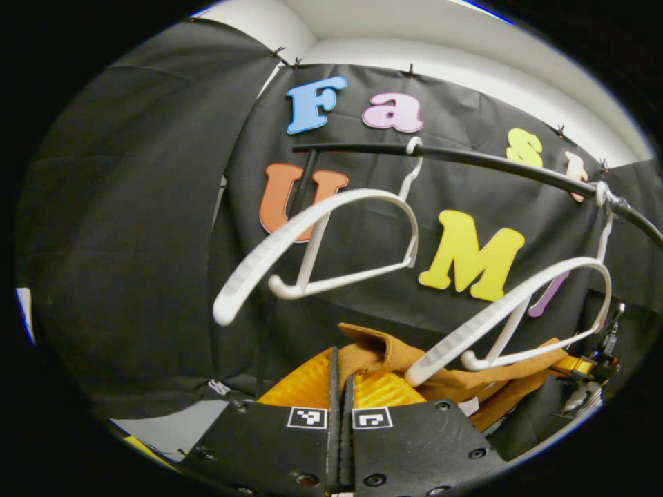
- the black rail at (490,163) depth from viewpoint: 15 cm
- larger camera distance the spot at (312,157) or the spot at (512,179): the spot at (512,179)
- estimated 3D distance, the spot at (393,382) to the black rail at (490,163): 21 cm
- depth offset the spot at (402,275) relative to the spot at (393,382): 57 cm
- the spot at (519,242) depth: 53 cm
- the spot at (339,157) depth: 67 cm
- distance from the spot at (339,157) to the spot at (362,319): 61 cm
